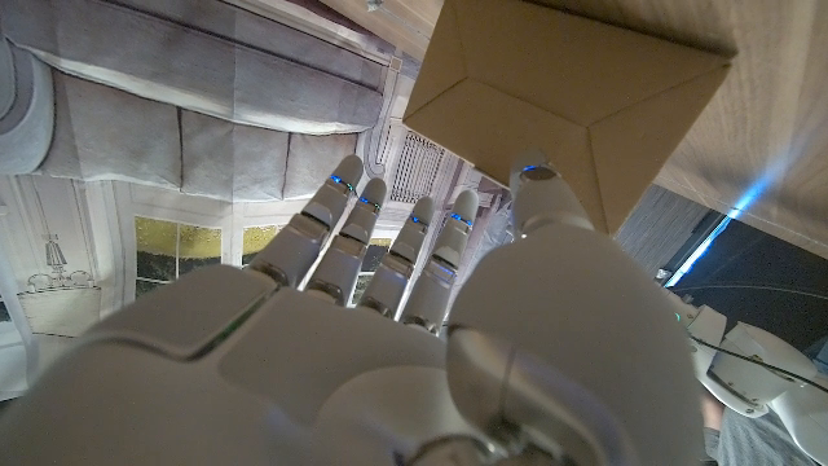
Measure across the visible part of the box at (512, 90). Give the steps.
Actual size ≈ 14.2 cm
Edges: (425, 60), (674, 148)
Size in pixels = √((674 − 425)² + (148 − 60)²) = 264 px
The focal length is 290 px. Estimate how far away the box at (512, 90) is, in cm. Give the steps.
Depth = focal length × actual size ÷ size in pixels = 290 × 14.2 ÷ 264 = 15.6 cm
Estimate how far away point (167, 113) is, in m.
0.511
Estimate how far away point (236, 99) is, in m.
0.523
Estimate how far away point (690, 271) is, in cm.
156.1
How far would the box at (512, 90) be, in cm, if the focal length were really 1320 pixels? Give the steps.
Depth = focal length × actual size ÷ size in pixels = 1320 × 14.2 ÷ 264 = 71.0 cm
